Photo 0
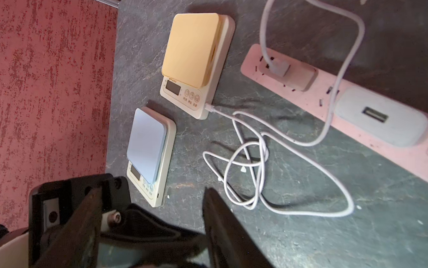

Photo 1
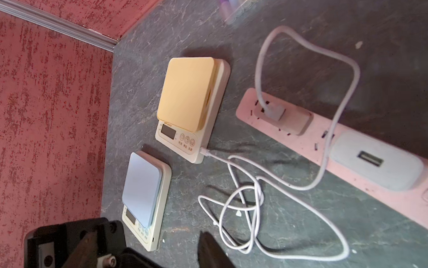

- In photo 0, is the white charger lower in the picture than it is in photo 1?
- no
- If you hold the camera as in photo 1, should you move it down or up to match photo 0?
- down
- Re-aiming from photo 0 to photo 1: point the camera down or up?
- up
